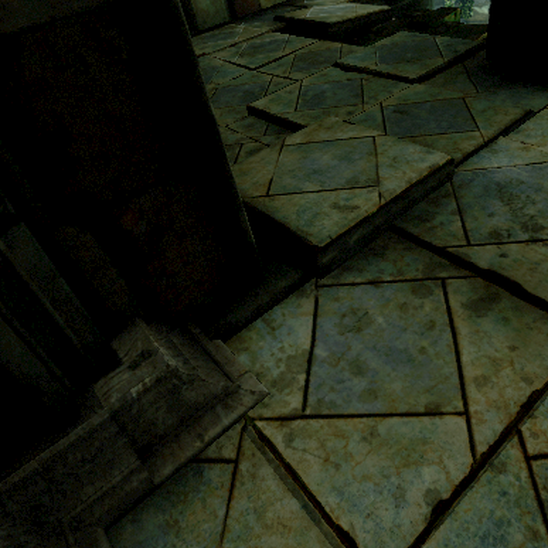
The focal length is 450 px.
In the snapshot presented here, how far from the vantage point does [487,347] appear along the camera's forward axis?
1337mm

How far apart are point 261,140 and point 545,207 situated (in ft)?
5.44

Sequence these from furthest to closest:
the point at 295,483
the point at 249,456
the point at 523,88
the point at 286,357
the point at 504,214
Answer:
the point at 523,88, the point at 504,214, the point at 286,357, the point at 249,456, the point at 295,483

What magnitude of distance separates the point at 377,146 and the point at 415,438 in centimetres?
133

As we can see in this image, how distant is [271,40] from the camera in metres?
4.36

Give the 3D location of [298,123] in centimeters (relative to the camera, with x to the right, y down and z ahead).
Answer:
(15, -91, 266)

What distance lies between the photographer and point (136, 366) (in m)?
1.37

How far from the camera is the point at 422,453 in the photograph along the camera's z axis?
1.17m

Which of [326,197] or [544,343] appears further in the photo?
[326,197]

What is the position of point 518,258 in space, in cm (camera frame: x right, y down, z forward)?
(87, -6, 153)

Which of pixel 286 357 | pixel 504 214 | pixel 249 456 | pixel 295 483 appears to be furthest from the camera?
pixel 504 214

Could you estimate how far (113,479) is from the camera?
126 centimetres

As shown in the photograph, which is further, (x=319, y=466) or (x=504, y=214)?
(x=504, y=214)

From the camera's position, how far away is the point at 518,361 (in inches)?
50.4

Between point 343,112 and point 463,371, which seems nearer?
point 463,371

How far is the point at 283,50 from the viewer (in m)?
4.04

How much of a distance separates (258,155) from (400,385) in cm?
135

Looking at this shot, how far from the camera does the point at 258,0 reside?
5.32 meters

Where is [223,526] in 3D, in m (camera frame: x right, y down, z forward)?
(-0.12, 0.61, 1.18)

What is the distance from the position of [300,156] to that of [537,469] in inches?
61.2

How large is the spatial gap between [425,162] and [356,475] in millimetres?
1283

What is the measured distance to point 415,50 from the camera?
10.2ft

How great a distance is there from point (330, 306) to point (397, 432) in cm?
50
